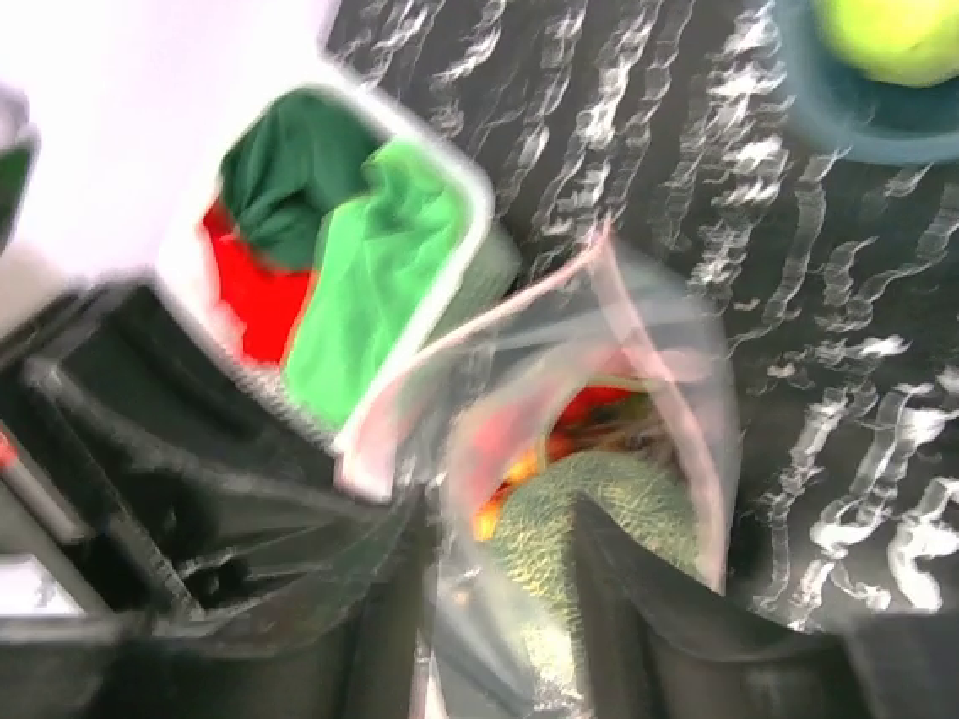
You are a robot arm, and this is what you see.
Do you know how far the fingertips are from the green fruit at (x=914, y=43)?
Around 12.7 inches
L/R offset to the blue bin at (x=839, y=108) from the tips?
Right 6.8 inches
i need the depth for the blue bin at (x=839, y=108)
Around 13.0 inches
